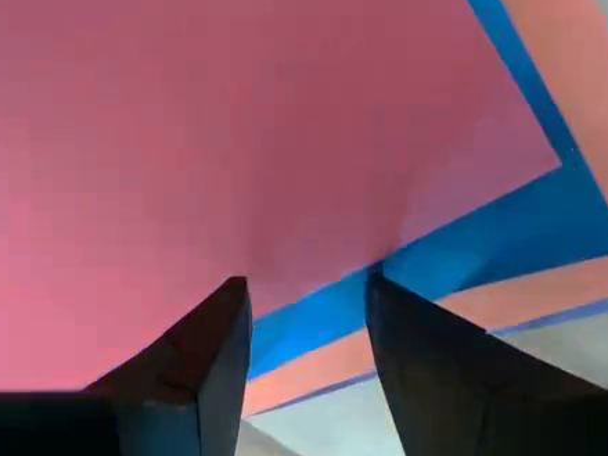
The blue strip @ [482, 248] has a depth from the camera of 4.0 inches.
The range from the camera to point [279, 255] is 4.3 inches.
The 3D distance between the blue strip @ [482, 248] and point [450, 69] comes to 1.6 inches.
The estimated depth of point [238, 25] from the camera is 3.4 inches.
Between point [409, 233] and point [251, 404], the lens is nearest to point [409, 233].
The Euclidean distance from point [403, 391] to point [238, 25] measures 3.0 inches.
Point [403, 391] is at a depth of 3.4 inches.
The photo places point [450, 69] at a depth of 3.4 inches.
